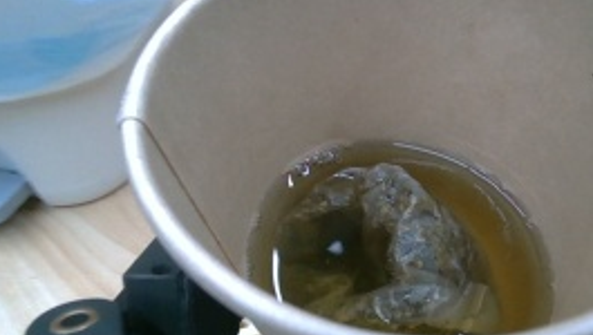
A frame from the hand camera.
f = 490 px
* **more remote of the point at (121, 18) and the point at (21, 246):** the point at (21, 246)
* **the point at (63, 295) ↔ the point at (121, 18) distance:** 167 millimeters
* **range to the point at (63, 295):** 307 millimeters
* **distance from camera to the point at (70, 222):** 343 millimeters
* **the point at (25, 286) distance from lens:** 312 millimeters
* **lens-to-point at (115, 291) distance:** 307 millimeters
* **the point at (63, 126) camera depth:** 300 millimeters
* **real distance the point at (70, 222) to the point at (115, 291):** 66 millimeters
